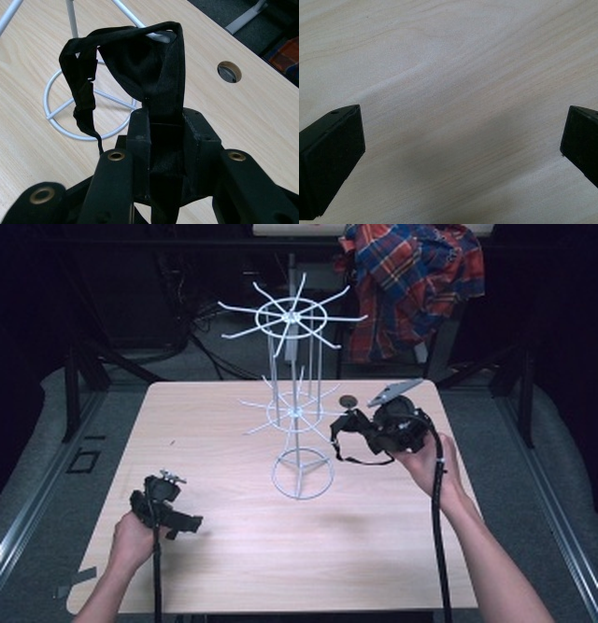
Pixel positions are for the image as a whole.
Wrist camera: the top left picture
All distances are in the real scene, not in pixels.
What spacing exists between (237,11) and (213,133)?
5.663ft

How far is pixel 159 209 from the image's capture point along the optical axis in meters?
0.093

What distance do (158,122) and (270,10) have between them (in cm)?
192.1

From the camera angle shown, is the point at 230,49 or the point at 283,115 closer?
the point at 283,115

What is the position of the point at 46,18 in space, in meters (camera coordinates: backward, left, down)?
(-0.356, 0.184, -0.166)

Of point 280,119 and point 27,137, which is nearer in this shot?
point 27,137

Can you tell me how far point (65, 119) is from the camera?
292 mm

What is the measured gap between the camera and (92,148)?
28.3cm

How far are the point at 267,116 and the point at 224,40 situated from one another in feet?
0.569

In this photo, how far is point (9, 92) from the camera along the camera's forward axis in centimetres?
29.2

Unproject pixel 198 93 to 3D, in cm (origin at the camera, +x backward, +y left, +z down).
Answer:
(-35.3, -8.5, -3.2)

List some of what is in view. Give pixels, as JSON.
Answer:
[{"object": "strap", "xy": [154, 60]}]

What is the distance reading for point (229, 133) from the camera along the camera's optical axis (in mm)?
332

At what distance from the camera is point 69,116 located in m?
0.295

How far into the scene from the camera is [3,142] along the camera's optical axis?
0.264m

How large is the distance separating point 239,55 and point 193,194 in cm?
39.6

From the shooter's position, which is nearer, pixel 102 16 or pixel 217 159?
pixel 217 159

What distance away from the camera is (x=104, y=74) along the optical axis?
1.097ft
